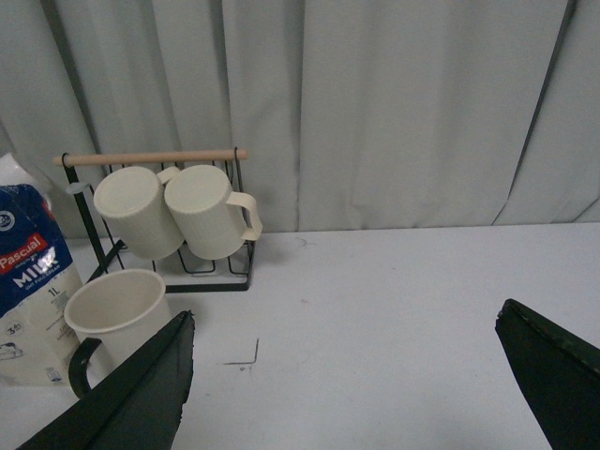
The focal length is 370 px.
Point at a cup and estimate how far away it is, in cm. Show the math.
Location: (129, 196)
Edges: (113, 173), (170, 253)
Apparent size = √((170 − 113)² + (253 − 173)²) = 98 px
Real size ≈ 11.7 cm
Distance = focal length × real size / apparent size = 370 × 11.7 / 98 = 44.2 cm
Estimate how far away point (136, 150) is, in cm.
52.2
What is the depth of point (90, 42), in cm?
45.3
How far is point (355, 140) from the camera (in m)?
0.53
